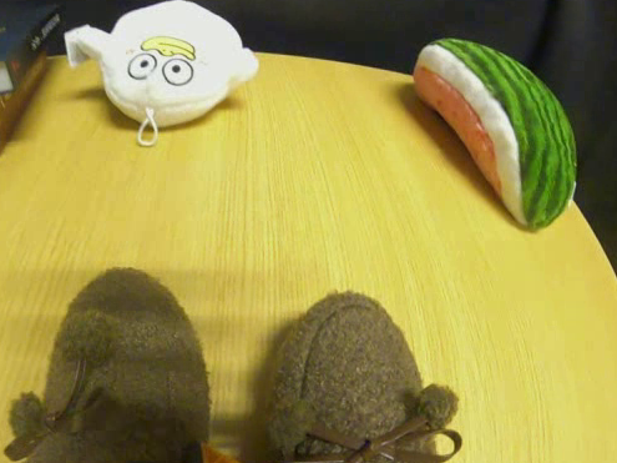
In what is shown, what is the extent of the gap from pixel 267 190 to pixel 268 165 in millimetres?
39

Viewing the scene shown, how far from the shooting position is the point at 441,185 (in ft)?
1.337

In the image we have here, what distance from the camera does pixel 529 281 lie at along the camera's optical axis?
34.0 centimetres

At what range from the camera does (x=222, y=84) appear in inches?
15.00

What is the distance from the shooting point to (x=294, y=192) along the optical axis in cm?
34.7

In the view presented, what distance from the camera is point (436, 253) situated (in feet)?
1.091

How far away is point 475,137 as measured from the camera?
41.5 centimetres

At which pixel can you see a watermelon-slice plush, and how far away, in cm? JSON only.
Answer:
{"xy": [507, 134], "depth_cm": 36.7}

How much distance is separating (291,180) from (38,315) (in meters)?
0.240

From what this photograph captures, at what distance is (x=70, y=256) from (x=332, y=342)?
196 mm

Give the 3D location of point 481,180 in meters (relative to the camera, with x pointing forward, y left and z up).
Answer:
(0.438, -0.202, 0.071)

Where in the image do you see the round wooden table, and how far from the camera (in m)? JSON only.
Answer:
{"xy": [315, 197], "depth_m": 0.348}

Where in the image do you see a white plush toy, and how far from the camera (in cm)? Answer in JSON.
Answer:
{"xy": [172, 64], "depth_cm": 34.3}

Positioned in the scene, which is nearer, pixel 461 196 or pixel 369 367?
pixel 369 367

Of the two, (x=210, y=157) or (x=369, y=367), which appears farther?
(x=210, y=157)

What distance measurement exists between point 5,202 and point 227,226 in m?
0.196

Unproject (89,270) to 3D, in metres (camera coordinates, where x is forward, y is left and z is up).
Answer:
(0.248, 0.148, -0.028)

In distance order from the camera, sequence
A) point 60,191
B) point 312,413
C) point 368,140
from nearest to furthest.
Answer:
point 312,413
point 60,191
point 368,140

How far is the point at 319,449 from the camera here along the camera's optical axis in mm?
145

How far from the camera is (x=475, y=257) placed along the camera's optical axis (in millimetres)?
341
